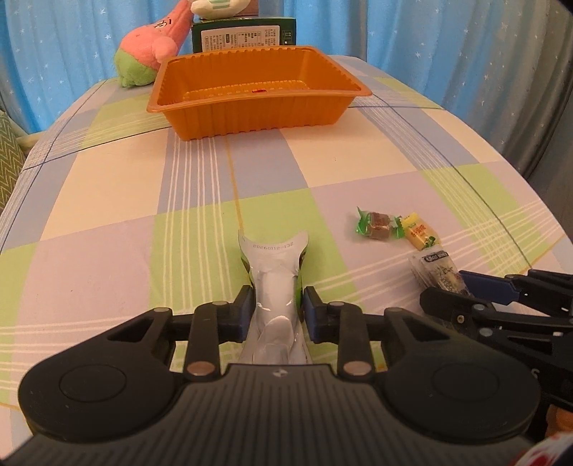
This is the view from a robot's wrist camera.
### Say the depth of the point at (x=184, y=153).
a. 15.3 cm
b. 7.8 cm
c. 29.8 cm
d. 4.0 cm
c.

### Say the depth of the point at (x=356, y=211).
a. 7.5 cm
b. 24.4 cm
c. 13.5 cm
b.

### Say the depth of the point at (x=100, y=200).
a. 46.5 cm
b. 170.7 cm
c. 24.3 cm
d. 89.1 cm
c.

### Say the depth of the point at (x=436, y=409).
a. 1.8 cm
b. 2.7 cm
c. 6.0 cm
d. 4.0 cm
d.

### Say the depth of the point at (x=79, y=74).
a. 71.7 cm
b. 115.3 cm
a.

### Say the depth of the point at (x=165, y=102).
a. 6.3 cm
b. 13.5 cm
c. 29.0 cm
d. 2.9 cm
c.

